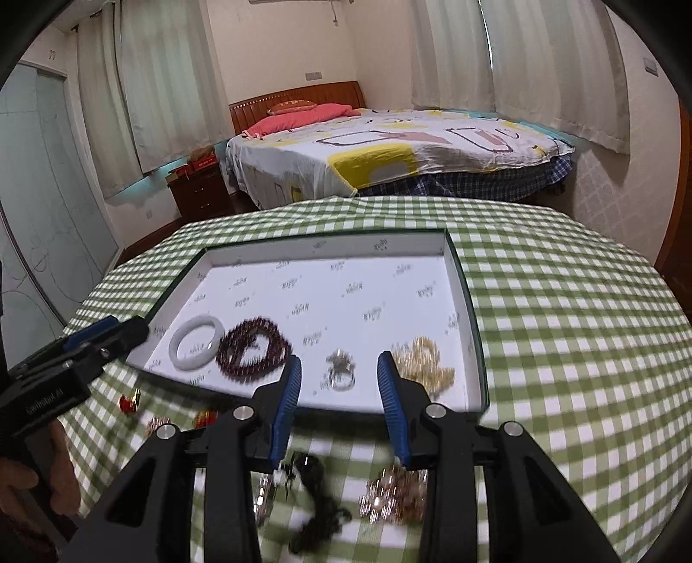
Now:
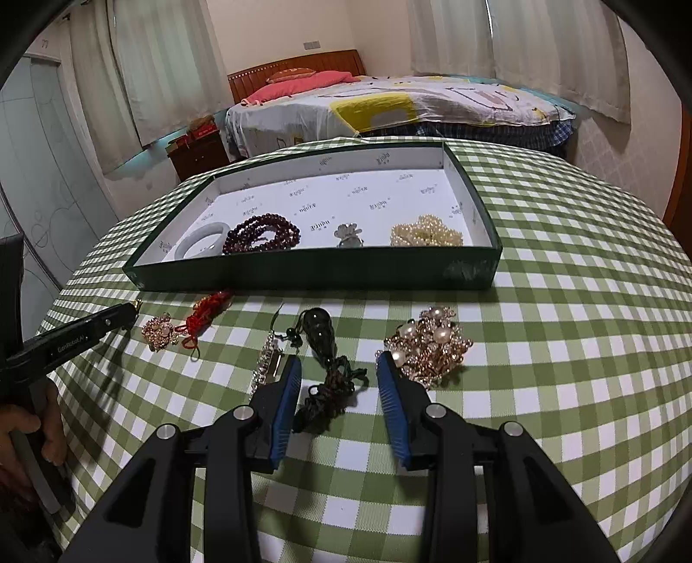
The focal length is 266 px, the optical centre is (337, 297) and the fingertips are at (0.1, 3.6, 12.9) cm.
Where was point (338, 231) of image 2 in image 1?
[330, 359]
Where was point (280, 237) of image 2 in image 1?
[272, 353]
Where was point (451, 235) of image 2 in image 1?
[443, 375]
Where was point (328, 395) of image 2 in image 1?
[317, 520]
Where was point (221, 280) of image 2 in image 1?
[217, 398]
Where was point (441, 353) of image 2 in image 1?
[414, 506]
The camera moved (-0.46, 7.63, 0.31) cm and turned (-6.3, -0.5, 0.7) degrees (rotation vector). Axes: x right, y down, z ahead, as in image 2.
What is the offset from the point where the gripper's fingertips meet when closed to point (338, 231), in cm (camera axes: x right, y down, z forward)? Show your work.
Same point in image 1: (330, 359)
Lens distortion: small
Corrected for the turn = (330, 359) rotated by (6.3, 0.5, -0.7) degrees = (333, 329)
Shift in y = 329 - 231 = 98 px
Pixels from centre = 329 - 297 = 32 px
Depth = (focal length * move down - pixels from centre * move ahead) / shift = (266 * 7.63 - 32 * 0.31) / 98 = (2029.58 - 9.92) / 98 = 2019.66 / 98 = 20.6 cm
Right of the camera = (x - centre x) * depth / focal length = (338 - 337) * 20.6 / 266 = 0.1 cm
Down from the camera = (y - centre y) * depth / focal length = (231 - 297) * 20.6 / 266 = -5.1 cm
From the fingertips = (right, down, depth) - fingertips = (0.1, -5.1, 20.6) - (0.1, 3.6, 12.9) = (0.0, -8.7, 7.7) cm
Between the fingers? no
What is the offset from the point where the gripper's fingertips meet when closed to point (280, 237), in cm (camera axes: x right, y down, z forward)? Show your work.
Same point in image 1: (272, 353)
Lens distortion: small
Corrected for the turn = (272, 353) rotated by (6.3, 0.5, -0.7) degrees = (276, 324)
Shift in y = 324 - 237 = 87 px
Pixels from centre = 324 - 297 = 27 px
Depth = (focal length * move down - pixels from centre * move ahead) / shift = (266 * 7.63 - 27 * 0.31) / 87 = (2029.58 - 8.37) / 87 = 2021.21 / 87 = 23.2 cm
Right of the camera ~ -5.2 cm
Down from the camera ~ -5.4 cm
From the fingertips = (right, down, depth) - fingertips = (-5.2, -5.4, 23.2) - (0.1, 3.6, 12.9) = (-5.3, -9.0, 10.3) cm
Between the fingers? no
